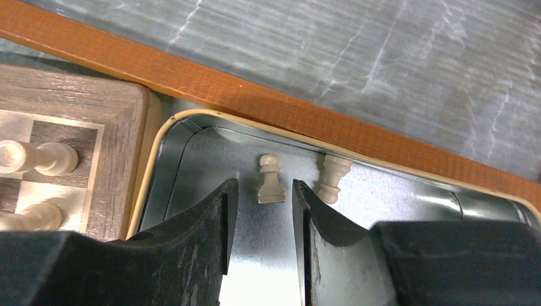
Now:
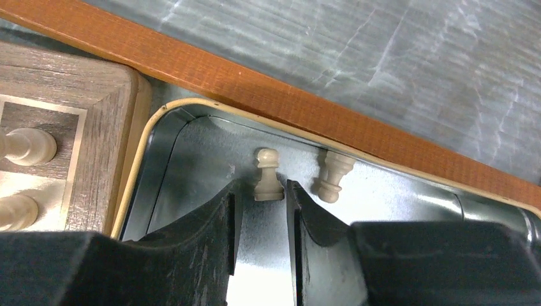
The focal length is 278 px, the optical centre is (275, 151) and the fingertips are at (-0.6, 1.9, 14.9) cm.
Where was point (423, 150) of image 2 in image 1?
[416, 150]
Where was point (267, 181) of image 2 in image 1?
[269, 185]
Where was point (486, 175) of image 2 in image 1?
[480, 172]
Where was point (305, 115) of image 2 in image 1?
[302, 121]
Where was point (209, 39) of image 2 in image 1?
[212, 57]
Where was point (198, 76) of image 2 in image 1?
[202, 90]
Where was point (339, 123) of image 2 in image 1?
[334, 128]
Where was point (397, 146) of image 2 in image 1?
[390, 148]
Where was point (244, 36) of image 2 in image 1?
[244, 53]
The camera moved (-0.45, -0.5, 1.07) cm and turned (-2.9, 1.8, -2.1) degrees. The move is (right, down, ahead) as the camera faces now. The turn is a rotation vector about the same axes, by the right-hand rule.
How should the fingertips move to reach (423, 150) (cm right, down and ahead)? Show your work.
Match in image 1: (416, 150)
Lens distortion: small
Corrected for the turn = (416, 150) rotated by (2.9, -1.8, 2.1) degrees = (406, 141)
Shift in x = 406 - 423 = -17 px
Pixels from centre = 406 - 275 = 131 px
Depth = (focal length × move right - pixels from centre × move ahead) / shift = (278 × (-0.45) - 131 × 1.07) / (-17) = (-125.1 - 140.17) / (-17) = -265.27 / (-17) = 15.6 cm
Right of the camera = (x - centre x) × depth / focal length = (423 - 275) × 15.6 / 278 = 8.3 cm
Down from the camera = (y - centre y) × depth / focal length = (150 - 151) × 15.6 / 278 = -0.1 cm
From the fingertips = (right, down, depth) - fingertips = (8.3, -0.1, 15.6) - (-0.6, 1.9, 14.9) = (8.9, -2.0, 0.7) cm
Would closing now pinch that exact spot? no
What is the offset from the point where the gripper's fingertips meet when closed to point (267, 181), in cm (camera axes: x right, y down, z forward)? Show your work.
Match in image 1: (269, 185)
Lens distortion: small
Corrected for the turn = (269, 185) rotated by (2.9, -1.8, 2.1) degrees = (259, 170)
Shift in y = 170 - 181 = -11 px
Pixels from centre = 170 - 151 = 19 px
Depth = (focal length × move down - pixels from centre × move ahead) / shift = (278 × (-0.5) - 19 × 1.07) / (-11) = (-139 - 20.33) / (-11) = -159.33 / (-11) = 14.5 cm
Right of the camera = (x - centre x) × depth / focal length = (267 - 275) × 14.5 / 278 = -0.4 cm
Down from the camera = (y - centre y) × depth / focal length = (181 - 151) × 14.5 / 278 = 1.6 cm
From the fingertips = (right, down, depth) - fingertips = (-0.4, 1.6, 14.5) - (-0.6, 1.9, 14.9) = (0.2, -0.3, -0.4) cm
Would closing now pinch that exact spot? yes
